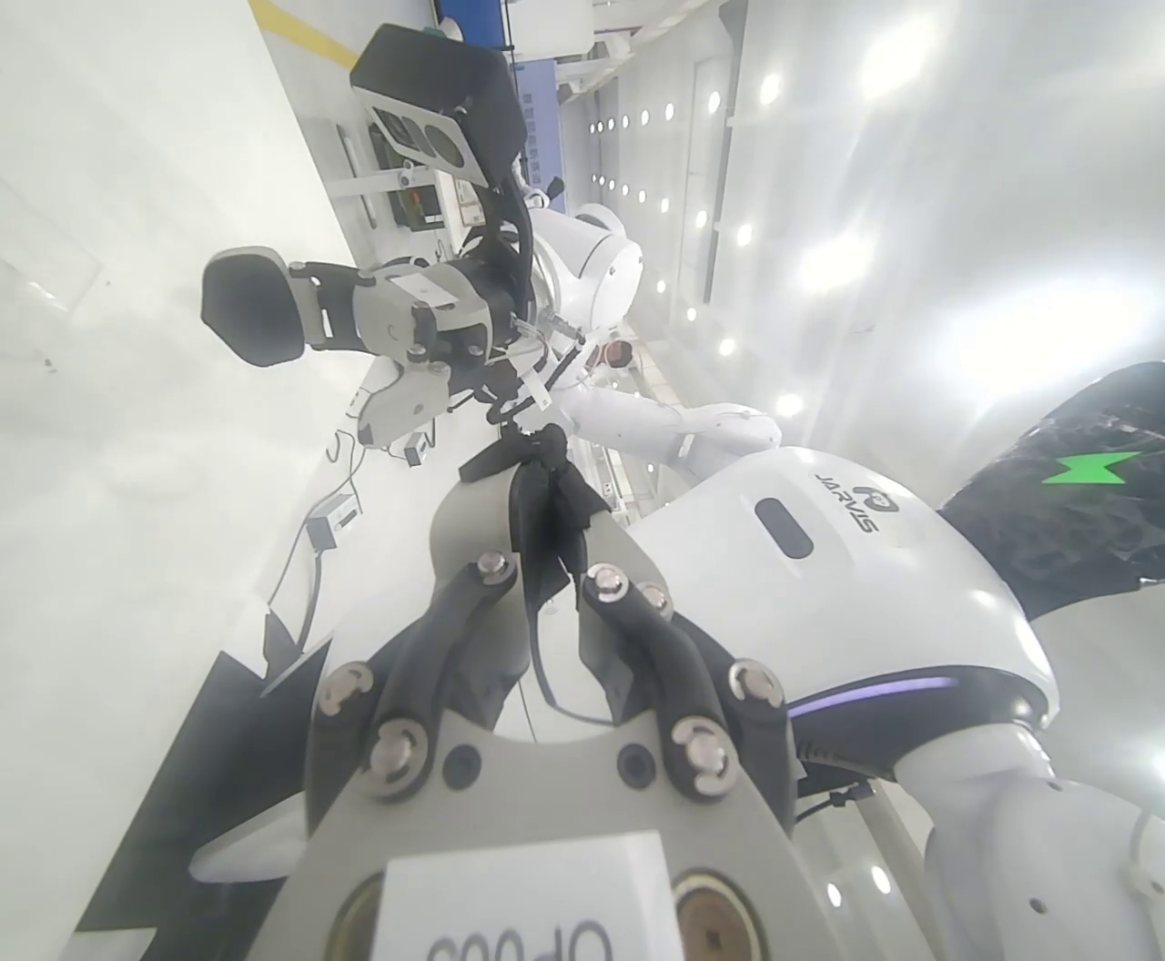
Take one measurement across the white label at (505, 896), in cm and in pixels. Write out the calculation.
True size: about 3.3 cm
Opposite edges: (383, 896), (672, 896)
Size in pixels = 672 - 383 = 289 px
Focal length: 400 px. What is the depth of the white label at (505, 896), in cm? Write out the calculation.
Distance = focal length * true size / size in pixels = 400 * 3.3 / 289 = 4.6 cm
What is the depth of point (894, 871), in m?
3.099
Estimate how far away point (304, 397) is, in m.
0.484
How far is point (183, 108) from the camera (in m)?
0.369
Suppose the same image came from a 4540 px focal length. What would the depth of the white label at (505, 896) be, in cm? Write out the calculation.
Distance = focal length * true size / size in pixels = 4540 * 3.3 / 289 = 51.8 cm
